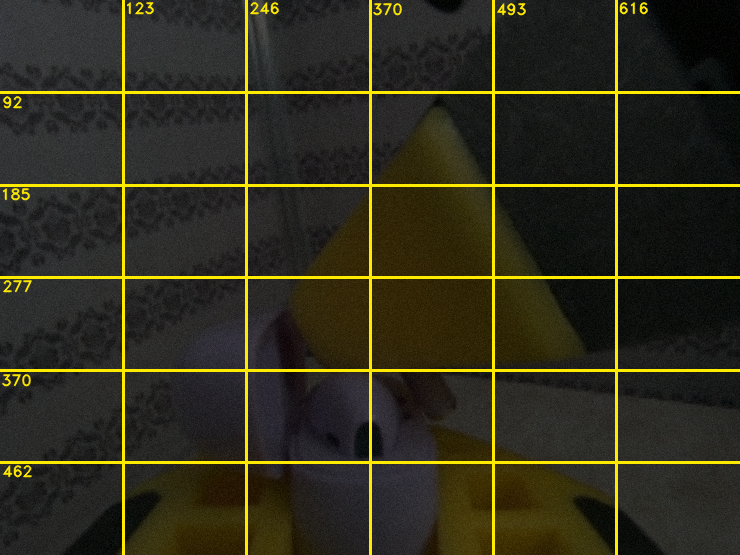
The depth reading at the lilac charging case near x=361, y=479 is 5.4 cm.
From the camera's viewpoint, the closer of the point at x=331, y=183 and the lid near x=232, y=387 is the lid near x=232, y=387.
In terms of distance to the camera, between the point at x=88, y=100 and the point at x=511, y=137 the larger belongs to the point at x=88, y=100.
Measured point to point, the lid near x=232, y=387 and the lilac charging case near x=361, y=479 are 2.0 cm apart.
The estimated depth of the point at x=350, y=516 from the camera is 5.4 cm.
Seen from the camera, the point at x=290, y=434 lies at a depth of 6.8 cm.
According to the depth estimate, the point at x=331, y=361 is 7.3 cm from the camera.
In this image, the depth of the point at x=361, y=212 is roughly 6.1 cm.
